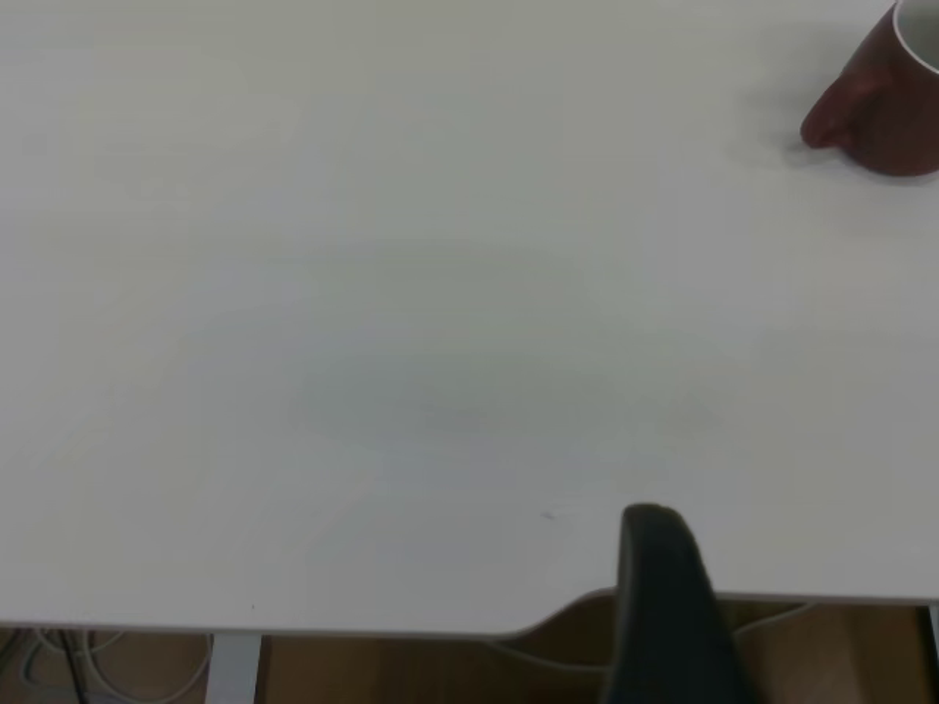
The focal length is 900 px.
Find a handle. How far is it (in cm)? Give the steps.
Location: (826, 125)
Opposite edges: (816, 148), (868, 69)
Span in pixels = √((868 - 816)² + (148 - 69)²) = 95 px
True span ≈ 5.7 cm
Distance from the camera = focal length · true span / span in pixels = 900 · 5.7 / 95 = 54.0 cm
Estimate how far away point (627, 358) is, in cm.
52.6
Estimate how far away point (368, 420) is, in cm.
49.7
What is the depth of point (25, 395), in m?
0.49
